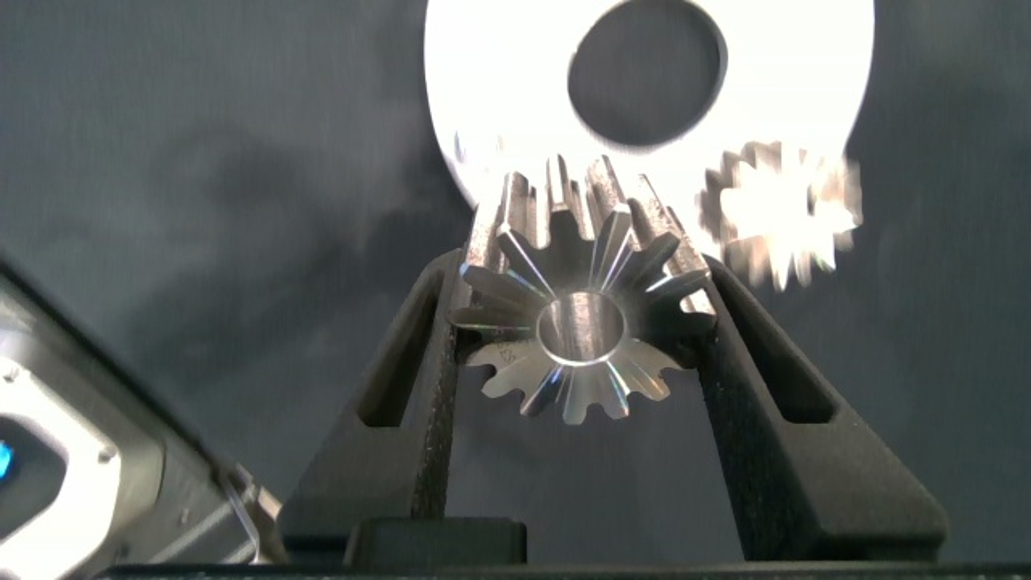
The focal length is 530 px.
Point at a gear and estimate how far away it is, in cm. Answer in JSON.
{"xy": [585, 271], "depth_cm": 9.3}
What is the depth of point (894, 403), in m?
0.221
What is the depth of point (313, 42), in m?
0.165
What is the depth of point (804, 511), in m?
0.066
